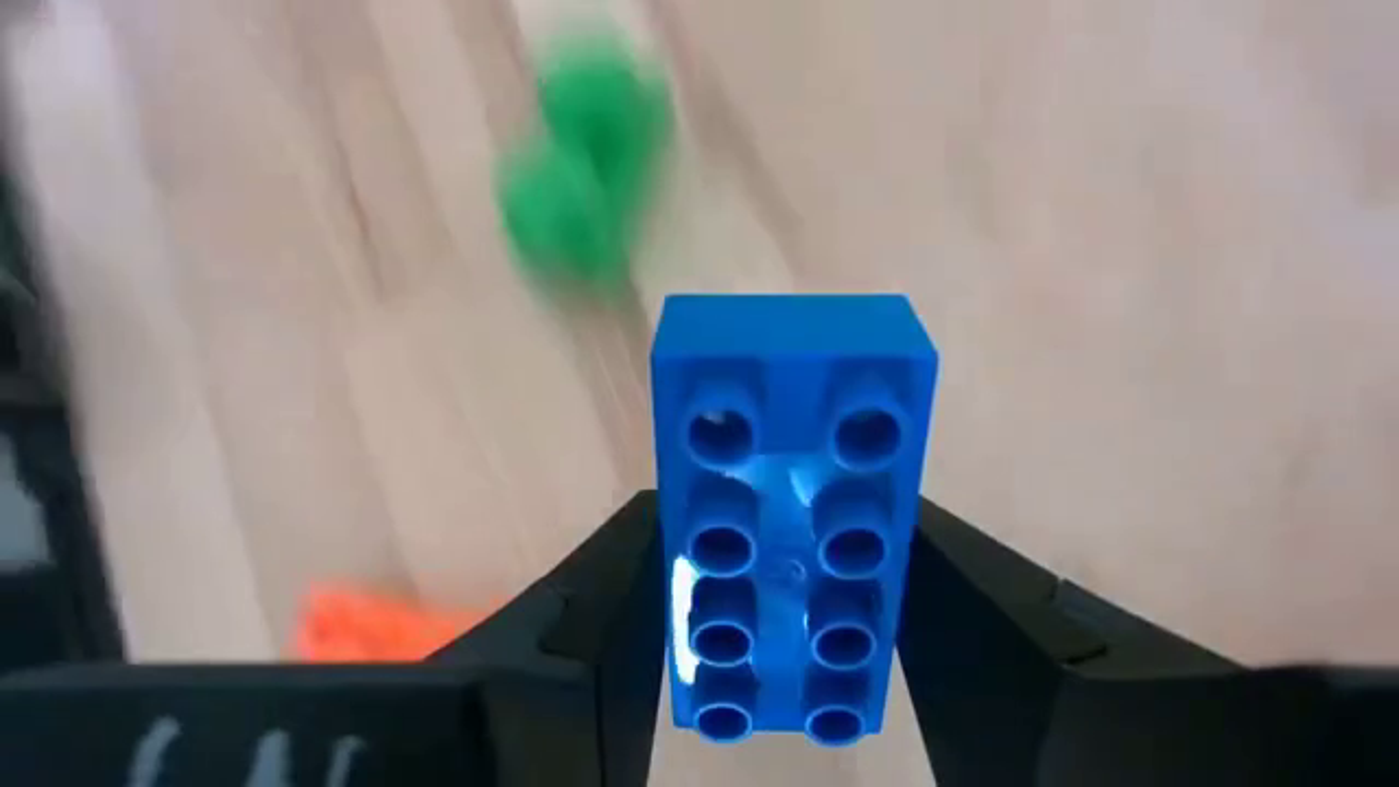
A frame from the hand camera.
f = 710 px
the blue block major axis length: 6.0 cm
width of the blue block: 2.9 cm
